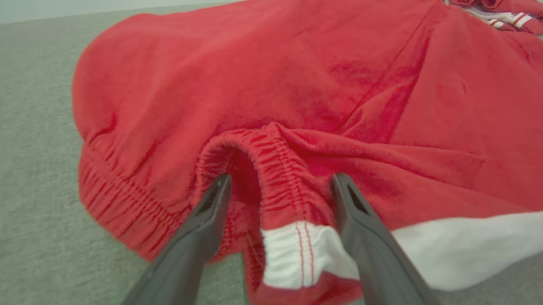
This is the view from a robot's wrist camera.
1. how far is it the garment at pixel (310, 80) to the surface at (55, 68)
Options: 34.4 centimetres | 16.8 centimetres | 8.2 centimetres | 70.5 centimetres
16.8 centimetres
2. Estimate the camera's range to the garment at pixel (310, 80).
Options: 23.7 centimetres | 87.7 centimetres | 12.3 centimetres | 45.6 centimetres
12.3 centimetres
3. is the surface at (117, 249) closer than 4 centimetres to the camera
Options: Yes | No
No
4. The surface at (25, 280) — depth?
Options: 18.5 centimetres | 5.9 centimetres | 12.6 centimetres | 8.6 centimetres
8.6 centimetres
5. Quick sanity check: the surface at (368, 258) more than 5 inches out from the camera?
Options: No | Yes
No
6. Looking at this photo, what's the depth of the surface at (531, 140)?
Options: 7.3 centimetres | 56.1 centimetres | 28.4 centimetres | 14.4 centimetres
14.4 centimetres
